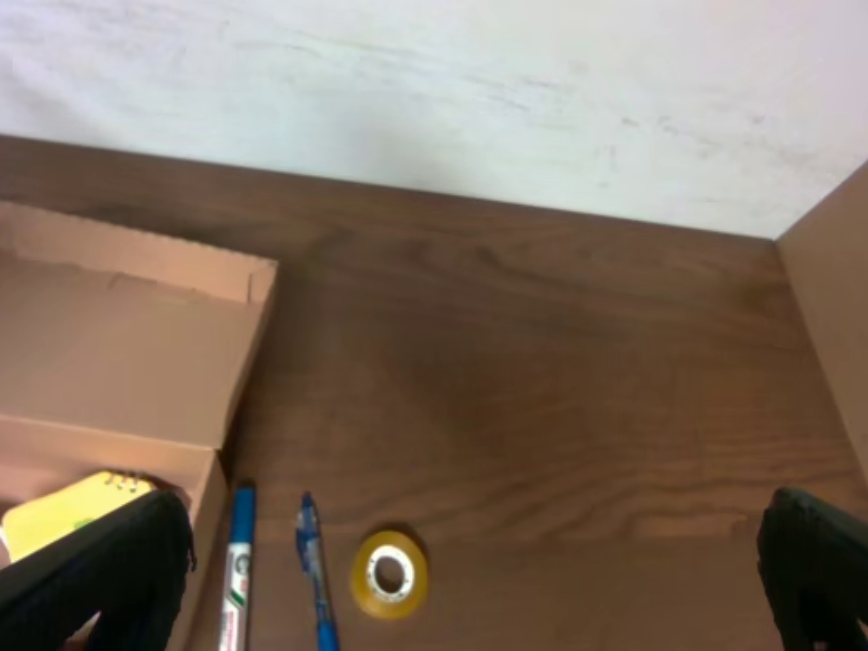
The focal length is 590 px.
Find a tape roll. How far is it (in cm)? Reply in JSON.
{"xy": [389, 599], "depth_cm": 40.7}
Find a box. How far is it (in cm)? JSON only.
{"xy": [80, 322], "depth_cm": 39.1}
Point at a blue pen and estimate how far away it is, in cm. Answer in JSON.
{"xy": [308, 518], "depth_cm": 42.9}
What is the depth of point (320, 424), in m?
0.470
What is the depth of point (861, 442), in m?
0.596
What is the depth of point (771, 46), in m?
0.499
